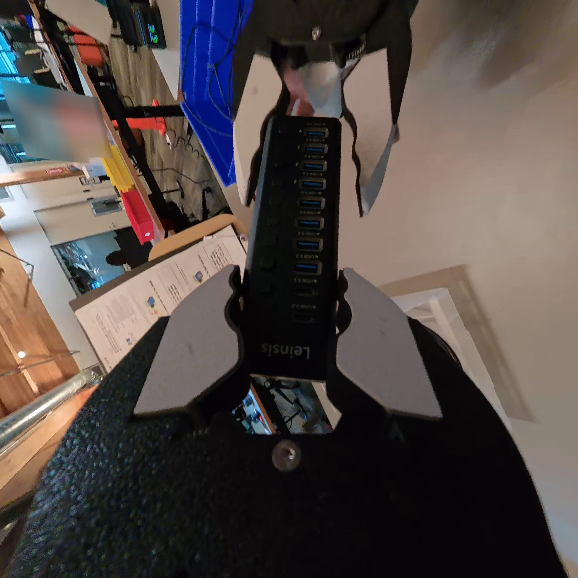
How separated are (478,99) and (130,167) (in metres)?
1.955

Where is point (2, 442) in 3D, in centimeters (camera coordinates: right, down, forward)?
(-280.6, 150.1, 237.8)

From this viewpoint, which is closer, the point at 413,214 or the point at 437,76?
the point at 437,76

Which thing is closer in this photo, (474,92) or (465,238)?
(474,92)

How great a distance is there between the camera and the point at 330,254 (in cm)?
13.0

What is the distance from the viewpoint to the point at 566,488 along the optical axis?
311mm

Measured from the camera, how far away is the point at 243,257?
0.548 m

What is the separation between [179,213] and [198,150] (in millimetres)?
742

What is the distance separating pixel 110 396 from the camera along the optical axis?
6.4 cm

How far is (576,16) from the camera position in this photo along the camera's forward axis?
0.175m

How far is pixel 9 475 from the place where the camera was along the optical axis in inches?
100.13

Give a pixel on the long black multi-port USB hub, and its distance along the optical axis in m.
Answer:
(290,250), 0.131 m

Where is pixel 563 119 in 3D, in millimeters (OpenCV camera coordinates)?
(224, -138, 198)

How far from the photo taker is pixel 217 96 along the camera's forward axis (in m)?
0.529

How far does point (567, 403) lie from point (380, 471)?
0.384m

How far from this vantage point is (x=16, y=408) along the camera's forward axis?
12.573ft

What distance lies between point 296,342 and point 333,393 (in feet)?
0.134

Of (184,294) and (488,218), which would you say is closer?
(488,218)
